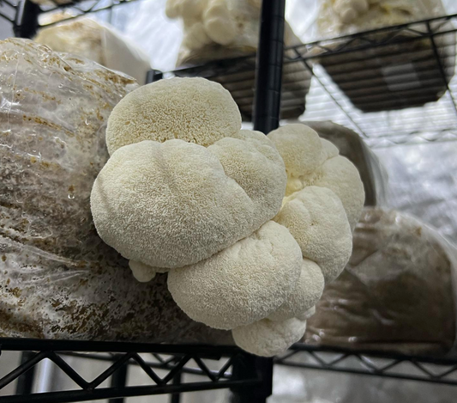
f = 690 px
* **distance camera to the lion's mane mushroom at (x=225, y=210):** 0.440 meters
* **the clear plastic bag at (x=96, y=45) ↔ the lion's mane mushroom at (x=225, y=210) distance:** 0.411 meters
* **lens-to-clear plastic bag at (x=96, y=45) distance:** 0.778 meters
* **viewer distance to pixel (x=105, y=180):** 0.448 meters
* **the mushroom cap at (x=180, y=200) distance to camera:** 0.432 meters
